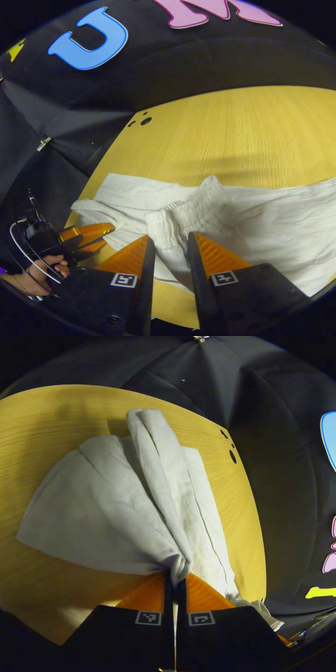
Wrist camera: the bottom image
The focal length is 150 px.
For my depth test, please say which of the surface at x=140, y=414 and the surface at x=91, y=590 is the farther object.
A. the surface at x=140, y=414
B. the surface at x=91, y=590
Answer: A
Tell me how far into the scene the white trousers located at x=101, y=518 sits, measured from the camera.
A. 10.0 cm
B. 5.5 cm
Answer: A
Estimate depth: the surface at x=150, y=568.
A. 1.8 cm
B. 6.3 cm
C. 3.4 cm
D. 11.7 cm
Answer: D
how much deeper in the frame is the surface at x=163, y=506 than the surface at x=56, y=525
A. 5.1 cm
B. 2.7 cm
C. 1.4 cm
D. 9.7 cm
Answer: A
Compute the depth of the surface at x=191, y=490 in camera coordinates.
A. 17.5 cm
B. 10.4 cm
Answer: A
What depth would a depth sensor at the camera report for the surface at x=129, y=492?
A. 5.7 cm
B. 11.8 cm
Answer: B
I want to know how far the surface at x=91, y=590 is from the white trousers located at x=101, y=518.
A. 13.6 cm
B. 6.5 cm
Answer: B
